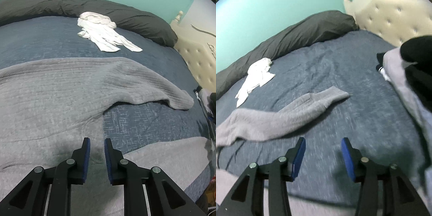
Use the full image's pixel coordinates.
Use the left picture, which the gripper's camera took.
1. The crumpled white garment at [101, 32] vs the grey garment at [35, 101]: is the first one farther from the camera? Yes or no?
yes
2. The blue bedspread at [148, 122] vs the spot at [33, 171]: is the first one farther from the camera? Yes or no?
yes
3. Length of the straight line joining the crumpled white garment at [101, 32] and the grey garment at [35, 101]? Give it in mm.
approx 498 mm
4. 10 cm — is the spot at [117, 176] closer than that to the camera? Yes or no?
yes
